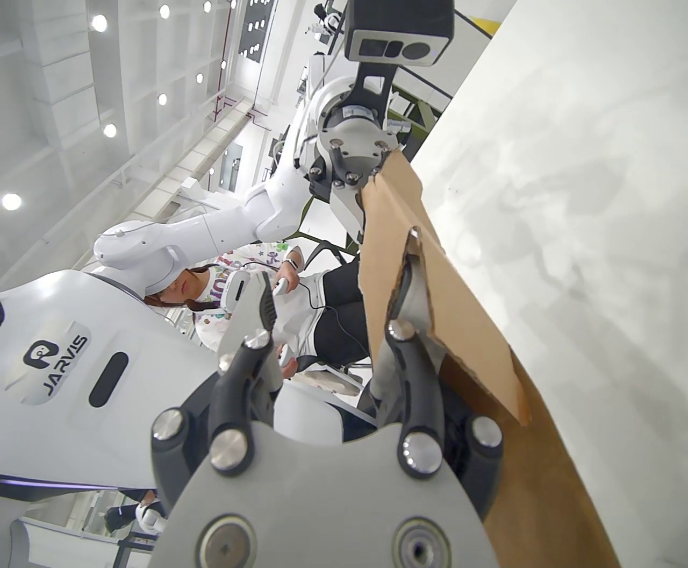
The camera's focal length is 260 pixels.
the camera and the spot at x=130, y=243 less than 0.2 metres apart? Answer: no
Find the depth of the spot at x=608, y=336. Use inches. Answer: 6.8 inches
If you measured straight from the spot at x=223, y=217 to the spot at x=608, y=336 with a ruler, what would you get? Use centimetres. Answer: 57.9 centimetres
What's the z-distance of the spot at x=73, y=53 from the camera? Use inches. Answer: 127.3 inches
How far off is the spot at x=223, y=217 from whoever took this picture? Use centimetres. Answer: 52.3 centimetres
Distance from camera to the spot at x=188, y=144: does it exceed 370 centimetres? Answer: yes
